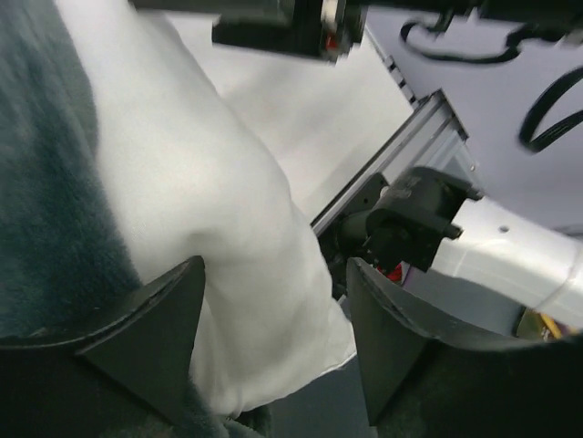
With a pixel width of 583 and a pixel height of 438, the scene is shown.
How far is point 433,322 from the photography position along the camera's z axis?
0.08m

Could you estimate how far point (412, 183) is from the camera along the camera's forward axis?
1.013 ft

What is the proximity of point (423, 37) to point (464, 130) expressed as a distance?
15.2cm

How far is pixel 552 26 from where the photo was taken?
155 millimetres

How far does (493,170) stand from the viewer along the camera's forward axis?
1.818ft

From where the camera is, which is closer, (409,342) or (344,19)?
(409,342)

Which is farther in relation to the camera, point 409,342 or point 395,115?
point 395,115

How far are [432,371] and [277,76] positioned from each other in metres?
0.40

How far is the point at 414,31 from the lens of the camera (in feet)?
1.61

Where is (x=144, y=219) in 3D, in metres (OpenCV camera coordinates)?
(-0.055, -0.001, 0.136)

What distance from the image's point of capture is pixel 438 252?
0.935 feet

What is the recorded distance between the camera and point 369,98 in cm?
47.2

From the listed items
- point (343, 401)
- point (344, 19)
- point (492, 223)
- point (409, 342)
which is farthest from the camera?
point (343, 401)

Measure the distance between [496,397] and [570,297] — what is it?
0.26 metres

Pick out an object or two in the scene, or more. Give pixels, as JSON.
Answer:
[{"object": "pillowcase", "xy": [191, 173]}]

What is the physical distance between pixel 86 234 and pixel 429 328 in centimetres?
11.3

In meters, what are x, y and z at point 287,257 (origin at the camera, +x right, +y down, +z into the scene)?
(0.000, 0.018, 0.183)

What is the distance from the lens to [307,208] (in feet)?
1.31
